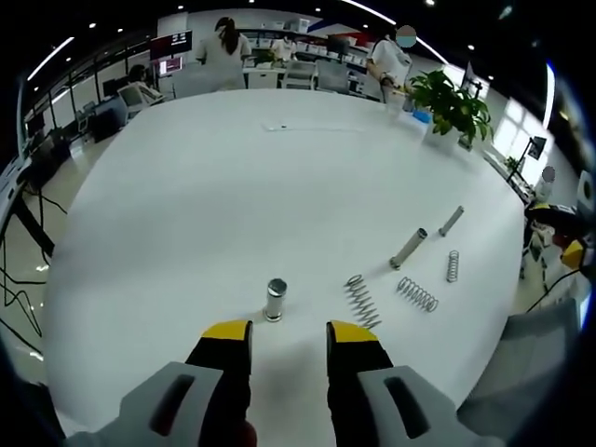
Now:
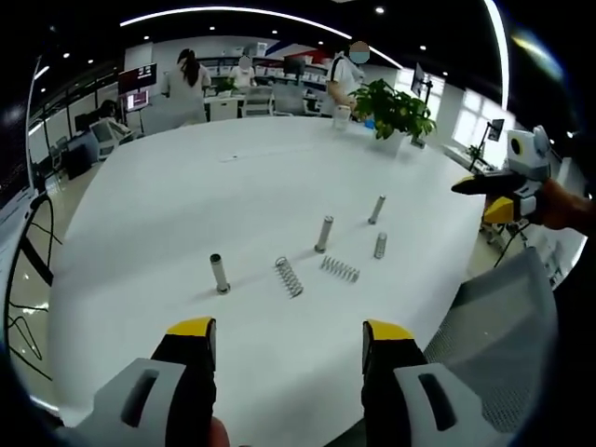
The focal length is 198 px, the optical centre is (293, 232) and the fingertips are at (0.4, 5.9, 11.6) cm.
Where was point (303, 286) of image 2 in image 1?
[377, 316]
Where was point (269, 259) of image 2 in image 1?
[336, 275]
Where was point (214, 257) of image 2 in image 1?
[276, 282]
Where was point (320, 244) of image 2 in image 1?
[398, 260]
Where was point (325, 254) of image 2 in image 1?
[400, 273]
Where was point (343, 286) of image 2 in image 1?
[420, 316]
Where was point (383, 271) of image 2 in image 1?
[459, 300]
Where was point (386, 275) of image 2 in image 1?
[462, 305]
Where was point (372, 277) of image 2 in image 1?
[450, 307]
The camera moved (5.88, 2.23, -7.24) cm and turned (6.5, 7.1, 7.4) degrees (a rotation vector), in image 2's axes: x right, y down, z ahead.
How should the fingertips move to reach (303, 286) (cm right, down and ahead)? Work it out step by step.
In image 1: (377, 316)
Lens distortion: too large to triangulate
Depth by eye: about 23.7 cm
Right of the camera: about 1.2 cm
Down from the camera: about 6.7 cm
From the fingertips = (right, down, depth) - fingertips = (1.2, 6.7, 23.7) - (0.4, 5.9, 11.6) = (0.8, 0.8, 12.1) cm
Between the fingers? no
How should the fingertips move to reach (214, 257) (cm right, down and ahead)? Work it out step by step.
In image 1: (276, 282)
Lens distortion: small
With the camera's turn undone = (276, 282) rotated by (-6.5, -7.1, -7.4) degrees = (258, 311)
Parallax in y = 311 - 257 = 54 px
Pixels from centre = 311 - 232 = 79 px
Depth = (focal length * move down - pixels from centre * move ahead) / parallax = (198 * 2.23 - 79 * (-7.24)) / 54 = (441.54 - (-571.96)) / 54 = 1013.5 / 54 = 18.8 cm
Right of the camera: about -7.9 cm
Down from the camera: about 2.5 cm
From the fingertips = (right, down, depth) - fingertips = (-7.9, 2.5, 18.8) - (0.4, 5.9, 11.6) = (-8.3, -3.4, 7.2) cm
Between the fingers? no
